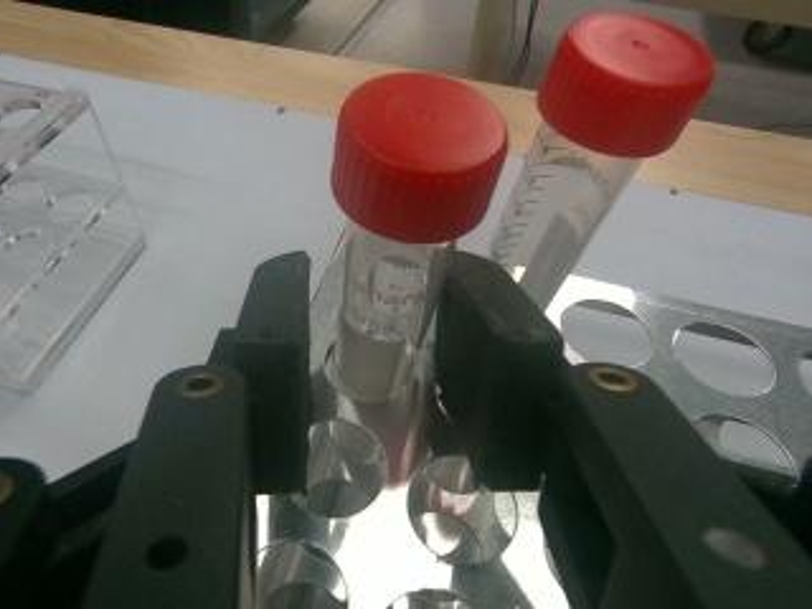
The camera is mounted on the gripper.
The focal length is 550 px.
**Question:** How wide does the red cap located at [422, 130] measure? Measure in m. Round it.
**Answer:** 0.02 meters.

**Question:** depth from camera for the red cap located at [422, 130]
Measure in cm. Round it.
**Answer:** 6 centimeters.

